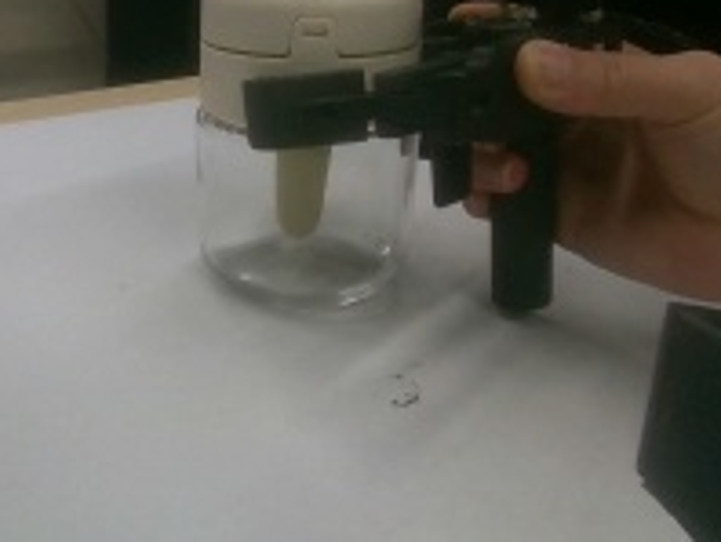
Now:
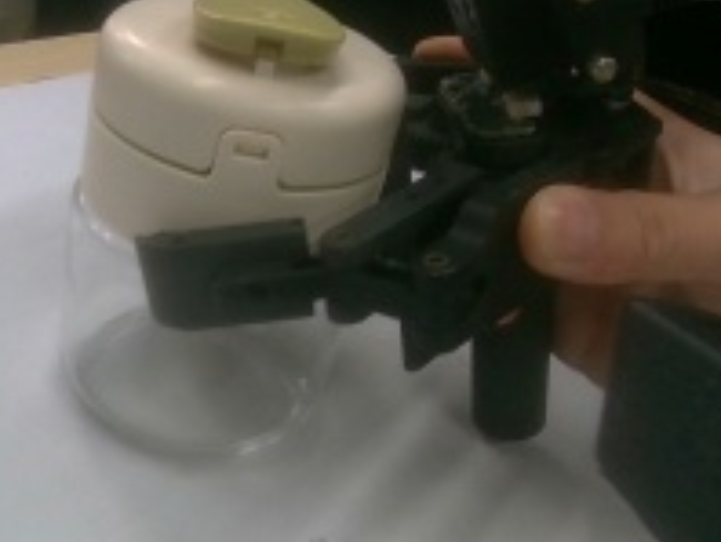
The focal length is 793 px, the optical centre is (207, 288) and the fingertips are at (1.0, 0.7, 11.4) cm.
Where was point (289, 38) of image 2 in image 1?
out of view
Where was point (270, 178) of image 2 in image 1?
[331, 49]
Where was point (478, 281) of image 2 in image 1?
[484, 97]
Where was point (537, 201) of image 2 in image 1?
[525, 48]
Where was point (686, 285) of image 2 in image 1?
[642, 122]
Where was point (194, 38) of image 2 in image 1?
out of view
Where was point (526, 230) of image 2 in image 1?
[518, 66]
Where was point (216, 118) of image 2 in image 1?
[287, 14]
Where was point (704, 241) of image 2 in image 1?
[652, 78]
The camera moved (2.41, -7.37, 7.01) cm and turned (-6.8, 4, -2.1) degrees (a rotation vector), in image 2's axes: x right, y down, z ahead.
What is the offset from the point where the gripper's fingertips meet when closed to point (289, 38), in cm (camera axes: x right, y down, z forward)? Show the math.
Same point in image 1: out of view, so can't triangulate
Depth ≈ 16.9 cm
Right of the camera = (x - centre x) × depth / focal length = (289 - 207) × 16.9 / 793 = 1.7 cm
Down from the camera = (y - centre y) × depth / focal length = (38 - 288) × 16.9 / 793 = -5.3 cm
Offset = (right, down, depth) - fingertips = (1.7, -5.3, 16.9) - (1.0, 0.7, 11.4) = (0.7, -6.0, 5.5) cm
Between the fingers? no
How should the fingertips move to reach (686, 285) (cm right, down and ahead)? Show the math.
Same point in image 1: (642, 122)
Lens distortion: small
Without the rotation = (642, 122) rotated by (6.8, -4, 2.1) degrees = (592, 44)
Disparity in y = 44 - 285 = -241 px
Pixels from centre = 44 - 288 = -244 px
Depth = (focal length × move down - pixels from centre × move ahead) / disparity = (793 × (-7.37) - (-244) × 7.01) / (-241) = (-5844.41 - (-1710.44)) / (-241) = -4133.97 / (-241) = 17.2 cm
Right of the camera = (x - centre x) × depth / focal length = (686 - 207) × 17.2 / 793 = 10.4 cm
Down from the camera = (y - centre y) × depth / focal length = (285 - 288) × 17.2 / 793 = -0.1 cm
Offset = (right, down, depth) - fingertips = (10.4, -0.1, 17.2) - (1.0, 0.7, 11.4) = (9.4, -0.8, 5.8) cm
Between the fingers? no
